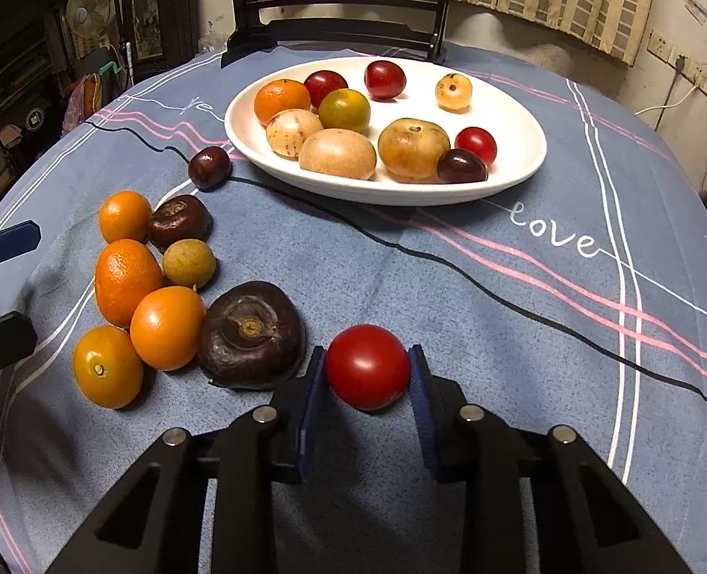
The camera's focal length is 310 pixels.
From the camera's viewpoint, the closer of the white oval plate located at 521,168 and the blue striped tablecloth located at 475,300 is the blue striped tablecloth.
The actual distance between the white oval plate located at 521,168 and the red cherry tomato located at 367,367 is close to 16.0 cm.
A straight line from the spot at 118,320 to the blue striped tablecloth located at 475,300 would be 17.4 cm long.
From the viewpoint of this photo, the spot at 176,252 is 13.8 cm away.
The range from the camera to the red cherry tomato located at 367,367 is 10.5 cm.
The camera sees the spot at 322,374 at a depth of 10.8 cm.
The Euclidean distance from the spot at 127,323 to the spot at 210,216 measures 8.5 cm.
